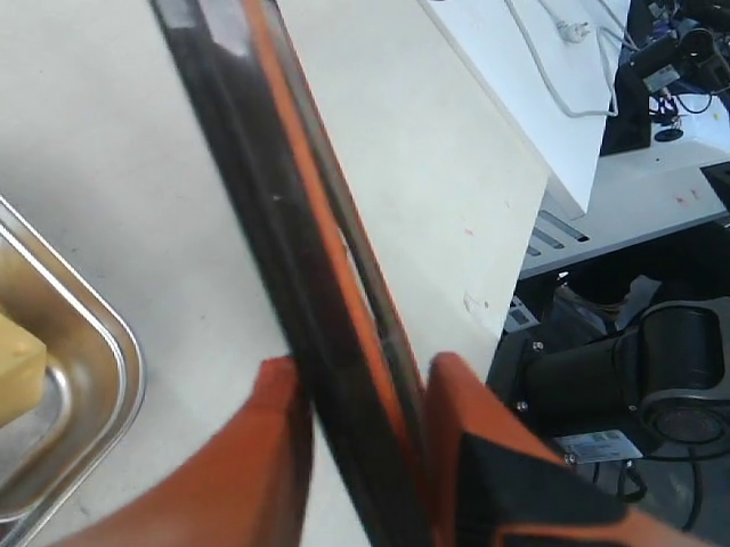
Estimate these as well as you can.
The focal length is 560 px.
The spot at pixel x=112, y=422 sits 0.243 m from the camera.
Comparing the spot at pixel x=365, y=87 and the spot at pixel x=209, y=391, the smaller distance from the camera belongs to the spot at pixel x=209, y=391.
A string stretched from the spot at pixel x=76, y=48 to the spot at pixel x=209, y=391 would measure 0.233 m.
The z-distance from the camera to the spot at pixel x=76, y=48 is 0.362 m.
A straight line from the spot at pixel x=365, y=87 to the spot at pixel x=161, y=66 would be 0.228 m long.
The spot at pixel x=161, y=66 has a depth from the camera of 0.403 m.
